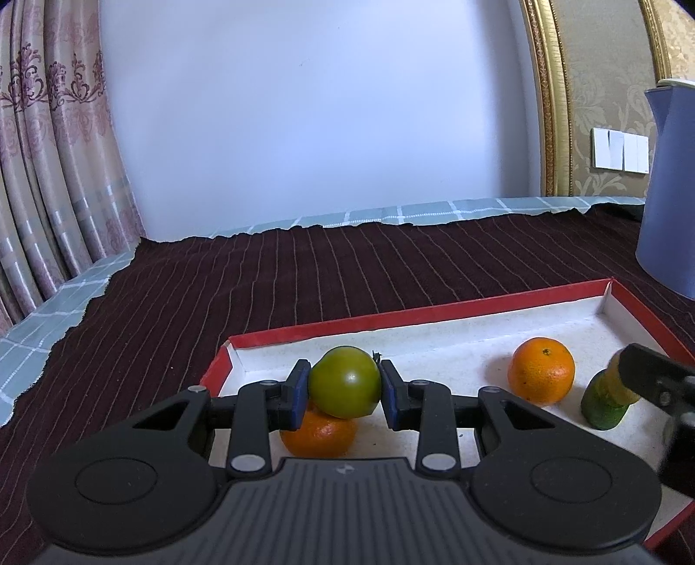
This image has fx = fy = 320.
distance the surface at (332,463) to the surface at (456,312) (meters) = 0.18
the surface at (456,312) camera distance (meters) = 0.22
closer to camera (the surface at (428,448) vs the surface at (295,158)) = surface at (428,448)
